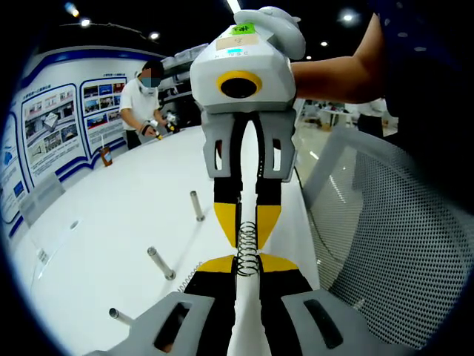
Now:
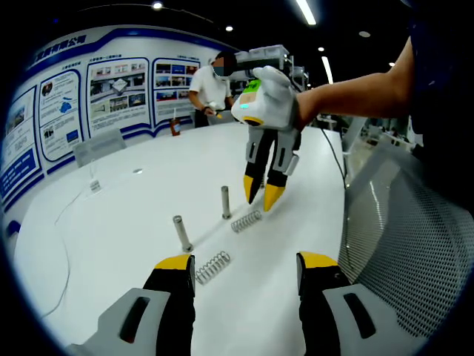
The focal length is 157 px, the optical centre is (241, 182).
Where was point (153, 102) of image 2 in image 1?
[85, 131]
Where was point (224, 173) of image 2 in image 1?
[157, 208]
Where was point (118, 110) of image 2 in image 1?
[53, 149]
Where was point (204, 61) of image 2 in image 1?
[131, 75]
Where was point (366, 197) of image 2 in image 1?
[332, 196]
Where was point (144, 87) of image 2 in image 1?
[74, 117]
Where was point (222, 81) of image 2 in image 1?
[149, 94]
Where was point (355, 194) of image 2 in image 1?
[316, 193]
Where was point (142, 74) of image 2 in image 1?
[71, 102]
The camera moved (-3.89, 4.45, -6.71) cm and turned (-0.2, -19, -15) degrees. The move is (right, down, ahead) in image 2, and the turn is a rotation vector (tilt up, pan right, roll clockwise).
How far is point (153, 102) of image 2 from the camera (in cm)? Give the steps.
Match in image 1: (85, 131)
Lens distortion: too large to triangulate
Depth ~ 184.1 cm
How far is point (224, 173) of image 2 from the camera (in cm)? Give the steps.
Match in image 1: (157, 208)
Lens distortion: too large to triangulate
Depth ~ 42.4 cm
